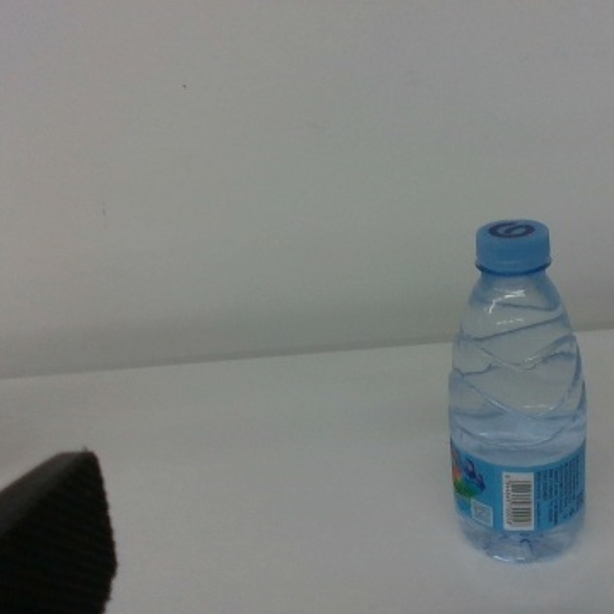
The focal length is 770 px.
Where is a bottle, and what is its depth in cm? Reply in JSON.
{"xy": [517, 411], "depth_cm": 33.2}
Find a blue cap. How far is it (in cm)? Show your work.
Pixel: (510, 239)
Edges: (476, 247), (548, 247)
Span in the image = 548 − 476 = 72 px
Physical span ≈ 2.9 cm
Distance from the camera = focal length × physical span ÷ span in the image = 770 × 2.9 ÷ 72 = 31.0 cm
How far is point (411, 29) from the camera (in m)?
0.556
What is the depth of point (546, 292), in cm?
32.5
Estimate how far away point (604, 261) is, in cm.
63.1
